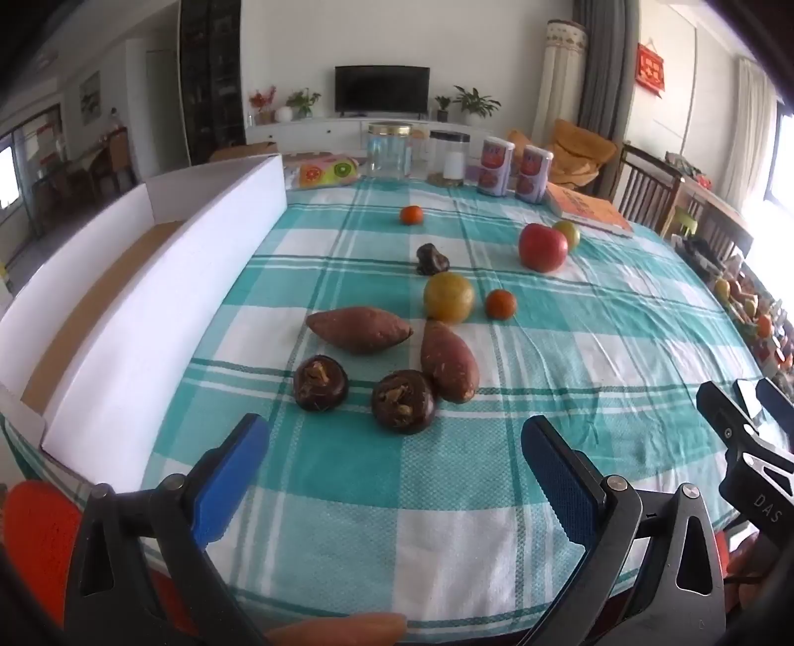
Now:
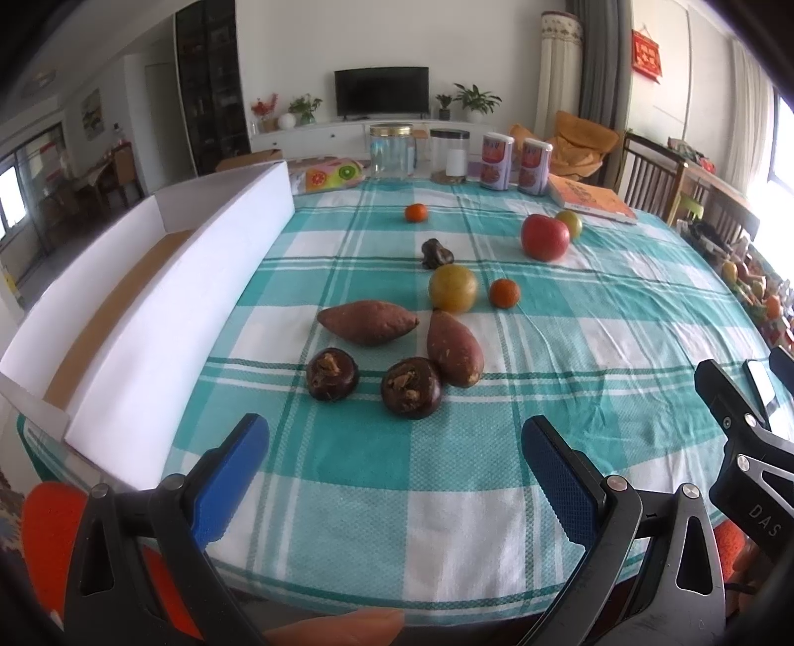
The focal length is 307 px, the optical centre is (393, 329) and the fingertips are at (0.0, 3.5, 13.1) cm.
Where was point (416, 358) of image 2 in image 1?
[409, 371]
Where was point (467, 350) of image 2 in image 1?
[463, 365]
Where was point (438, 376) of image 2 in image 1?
[432, 391]
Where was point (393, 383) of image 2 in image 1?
[385, 396]
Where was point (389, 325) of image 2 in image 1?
[382, 334]
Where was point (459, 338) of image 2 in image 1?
[454, 351]
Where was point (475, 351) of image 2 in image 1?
[471, 365]
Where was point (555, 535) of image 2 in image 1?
[546, 555]
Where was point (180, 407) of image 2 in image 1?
[162, 411]
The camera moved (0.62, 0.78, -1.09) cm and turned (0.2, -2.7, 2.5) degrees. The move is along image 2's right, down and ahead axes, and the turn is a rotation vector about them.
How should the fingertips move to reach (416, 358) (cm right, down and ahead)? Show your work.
Same point in image 1: (409, 371)
Lens distortion: small
Without the rotation = (409, 371) rotated by (-0.2, 2.7, -2.5) degrees = (425, 371)
Shift in y = 371 - 358 = 13 px
Pixels from centre = 371 - 329 = 42 px
Depth = (focal length * move down - pixels from centre * move ahead) / shift = (307 * 0.78 - 42 * (-1.09)) / 13 = (239.46 - (-45.78)) / 13 = 285.24 / 13 = 21.9 cm
Right of the camera = (x - centre x) * depth / focal length = (416 - 393) * 21.9 / 307 = 1.6 cm
Down from the camera = (y - centre y) * depth / focal length = (358 - 329) * 21.9 / 307 = 2.1 cm
Offset = (right, down, depth) - fingertips = (1.6, 2.1, 21.9) - (0.0, 3.5, 13.1) = (1.6, -1.4, 8.8) cm
Between the fingers? no
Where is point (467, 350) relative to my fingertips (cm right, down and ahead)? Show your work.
Same point in image 1: (463, 365)
Lens distortion: small
Without the rotation = (463, 365) rotated by (-0.2, 2.7, -2.5) degrees = (480, 363)
Shift in x = 480 - 467 = 13 px
Pixels from centre = 480 - 393 = 87 px
Depth = (focal length * move right - pixels from centre * move ahead) / shift = (307 * 0.62 - 87 * (-1.09)) / 13 = (190.34 - (-94.83)) / 13 = 285.17 / 13 = 21.9 cm
Right of the camera = (x - centre x) * depth / focal length = (467 - 393) * 21.9 / 307 = 5.3 cm
Down from the camera = (y - centre y) * depth / focal length = (350 - 329) * 21.9 / 307 = 1.5 cm
Offset = (right, down, depth) - fingertips = (5.3, 1.5, 21.9) - (0.0, 3.5, 13.1) = (5.3, -2.0, 8.8) cm
Between the fingers? no
